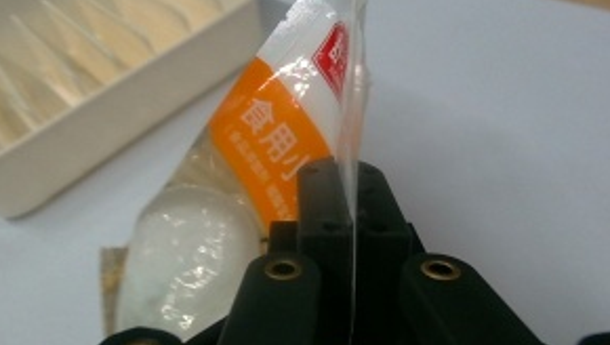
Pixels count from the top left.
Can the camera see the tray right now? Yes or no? yes
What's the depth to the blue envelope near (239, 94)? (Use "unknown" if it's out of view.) unknown
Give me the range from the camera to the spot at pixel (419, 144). Its depth is about 25.6cm.
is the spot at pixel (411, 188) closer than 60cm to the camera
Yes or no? yes
